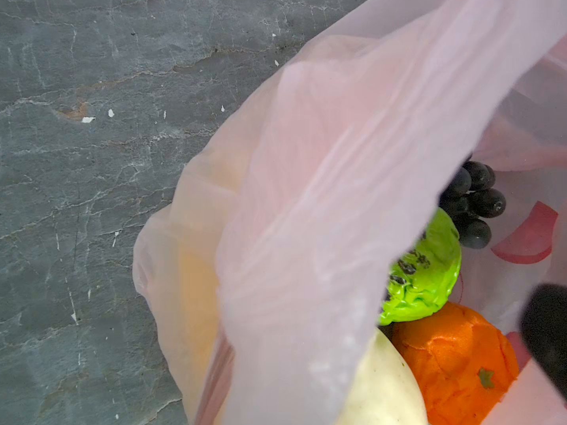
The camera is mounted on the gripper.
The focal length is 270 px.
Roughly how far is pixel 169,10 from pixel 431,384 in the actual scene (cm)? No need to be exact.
approx. 28 centimetres
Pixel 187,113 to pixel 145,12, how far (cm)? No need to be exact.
approx. 8 centimetres
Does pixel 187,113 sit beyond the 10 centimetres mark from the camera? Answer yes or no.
yes
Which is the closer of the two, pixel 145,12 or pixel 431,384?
pixel 431,384
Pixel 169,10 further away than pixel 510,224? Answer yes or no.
no
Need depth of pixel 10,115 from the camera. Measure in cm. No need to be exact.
approx. 16 centimetres
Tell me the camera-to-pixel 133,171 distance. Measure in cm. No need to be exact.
approx. 17 centimetres
